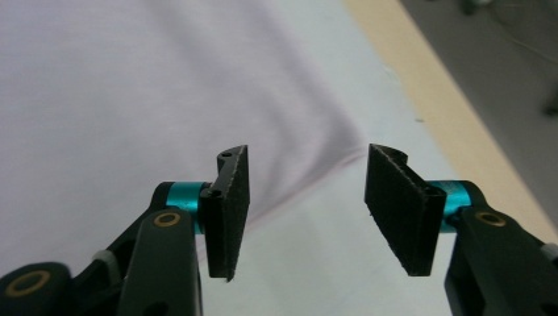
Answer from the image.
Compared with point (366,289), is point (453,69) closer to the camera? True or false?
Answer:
false
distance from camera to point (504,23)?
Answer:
121.9 cm
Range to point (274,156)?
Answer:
20.7 cm
